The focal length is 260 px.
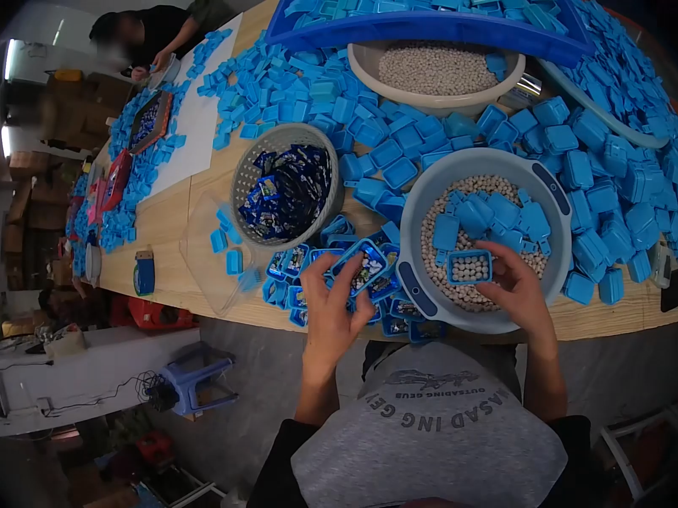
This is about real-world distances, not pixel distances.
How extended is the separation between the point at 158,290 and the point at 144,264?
115 mm

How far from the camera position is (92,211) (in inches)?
47.43

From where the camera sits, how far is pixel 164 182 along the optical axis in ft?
2.696

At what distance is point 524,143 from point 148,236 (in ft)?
4.026

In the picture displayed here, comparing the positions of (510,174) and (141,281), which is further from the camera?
(141,281)

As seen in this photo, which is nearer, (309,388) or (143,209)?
(309,388)

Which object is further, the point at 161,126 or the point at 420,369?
the point at 161,126

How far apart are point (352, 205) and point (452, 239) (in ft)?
0.662

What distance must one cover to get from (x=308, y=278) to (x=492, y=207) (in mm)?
293

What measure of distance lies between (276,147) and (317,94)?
14.1 cm

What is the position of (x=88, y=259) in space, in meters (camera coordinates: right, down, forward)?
(-1.910, 0.013, 1.296)

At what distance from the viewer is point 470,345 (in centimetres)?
38.1

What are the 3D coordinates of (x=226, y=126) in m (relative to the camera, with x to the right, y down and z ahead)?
(-0.329, -0.380, 0.651)

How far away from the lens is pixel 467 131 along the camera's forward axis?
13.86 inches

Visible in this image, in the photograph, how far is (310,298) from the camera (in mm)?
275

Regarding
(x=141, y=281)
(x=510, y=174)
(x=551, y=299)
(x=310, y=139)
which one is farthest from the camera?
(x=141, y=281)

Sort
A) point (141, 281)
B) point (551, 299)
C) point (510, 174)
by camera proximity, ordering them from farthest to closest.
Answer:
1. point (141, 281)
2. point (510, 174)
3. point (551, 299)

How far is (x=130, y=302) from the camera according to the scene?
55.87 inches

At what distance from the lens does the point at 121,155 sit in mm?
1047

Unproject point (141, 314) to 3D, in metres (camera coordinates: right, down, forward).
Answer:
(-1.349, 0.401, 1.376)

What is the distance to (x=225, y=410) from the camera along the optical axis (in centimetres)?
168.2

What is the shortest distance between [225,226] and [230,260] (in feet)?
0.287

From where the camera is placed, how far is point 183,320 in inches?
65.96
